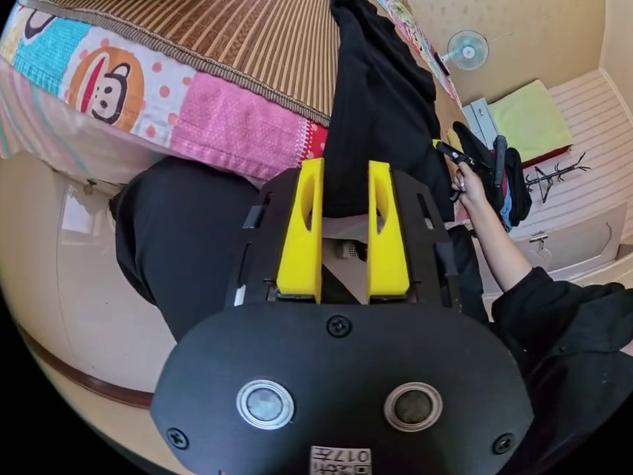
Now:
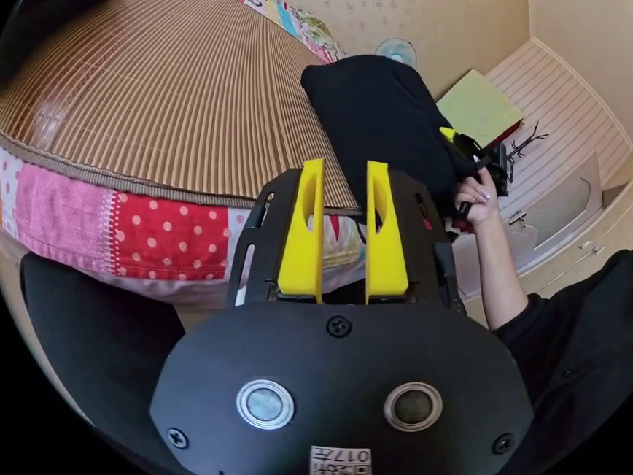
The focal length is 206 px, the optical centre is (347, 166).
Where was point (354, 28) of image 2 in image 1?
[434, 11]
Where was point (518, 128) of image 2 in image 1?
[565, 152]
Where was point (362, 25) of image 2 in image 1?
[442, 10]
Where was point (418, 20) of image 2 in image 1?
[497, 19]
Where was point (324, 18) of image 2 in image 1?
out of view
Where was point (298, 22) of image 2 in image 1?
out of view
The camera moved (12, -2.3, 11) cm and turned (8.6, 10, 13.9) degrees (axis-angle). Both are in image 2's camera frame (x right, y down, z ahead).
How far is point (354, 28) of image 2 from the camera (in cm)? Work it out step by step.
In image 1: (434, 11)
Lens distortion: too large to triangulate
Estimated depth ~ 164.9 cm
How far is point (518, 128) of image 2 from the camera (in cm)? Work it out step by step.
In image 1: (565, 152)
Lens distortion: too large to triangulate
Estimated depth ~ 205.0 cm
